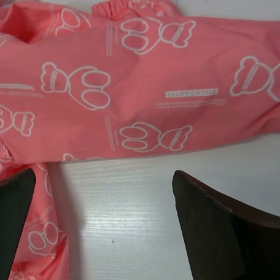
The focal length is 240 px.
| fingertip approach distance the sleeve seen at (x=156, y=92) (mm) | 89 |
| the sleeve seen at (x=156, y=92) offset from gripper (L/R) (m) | right by 0.044 |
